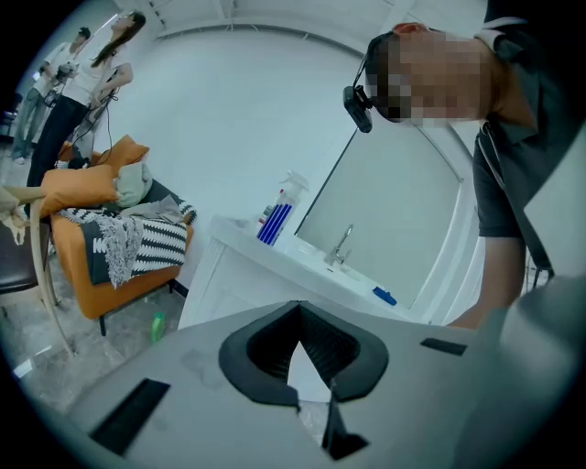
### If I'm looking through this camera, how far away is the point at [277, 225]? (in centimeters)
39.7 cm

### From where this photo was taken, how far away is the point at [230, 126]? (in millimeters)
742 mm

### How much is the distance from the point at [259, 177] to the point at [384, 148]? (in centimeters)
109.6 cm

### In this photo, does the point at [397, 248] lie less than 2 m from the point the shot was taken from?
Yes

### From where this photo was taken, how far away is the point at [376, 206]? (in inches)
40.4 in

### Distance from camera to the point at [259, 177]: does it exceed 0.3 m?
Yes

